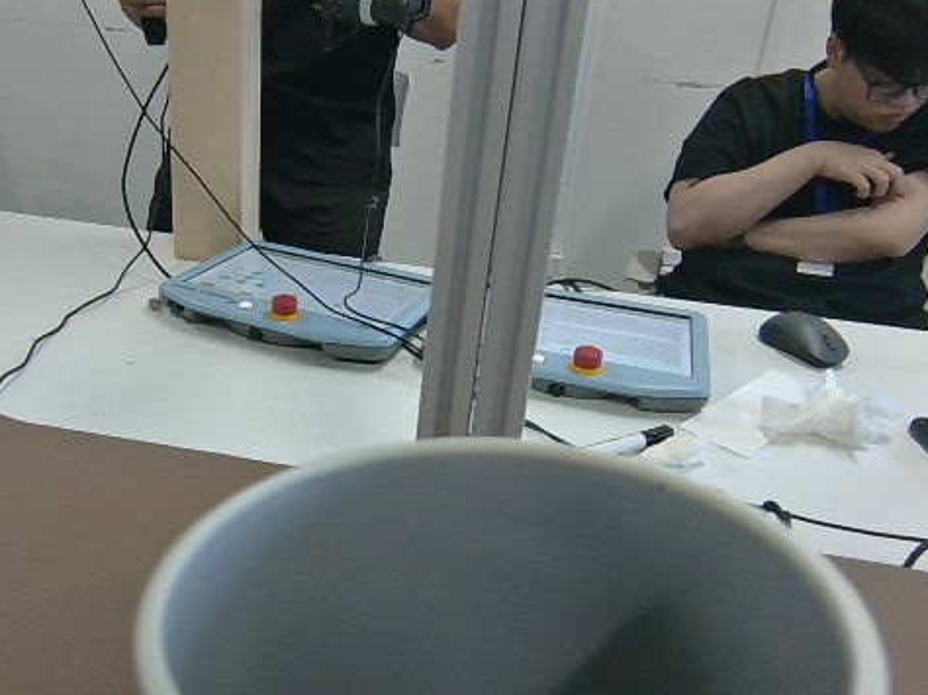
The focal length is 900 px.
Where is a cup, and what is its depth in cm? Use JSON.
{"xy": [474, 629], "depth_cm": 14.7}
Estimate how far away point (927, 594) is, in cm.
51.9
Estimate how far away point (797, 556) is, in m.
0.11
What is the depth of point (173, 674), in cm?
10.9
